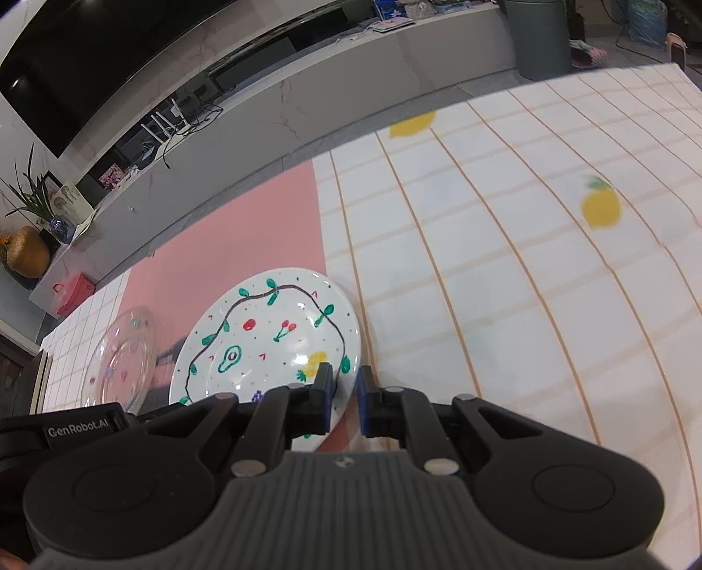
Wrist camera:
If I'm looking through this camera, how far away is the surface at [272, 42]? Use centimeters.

109.8

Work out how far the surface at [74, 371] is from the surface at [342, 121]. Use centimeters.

123.7

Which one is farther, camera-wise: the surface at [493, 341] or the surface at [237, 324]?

surface at [237, 324]

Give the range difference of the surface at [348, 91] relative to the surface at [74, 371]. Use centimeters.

75.8

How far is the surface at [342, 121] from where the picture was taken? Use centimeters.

119.5

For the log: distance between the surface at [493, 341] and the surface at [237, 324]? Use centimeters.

16.1

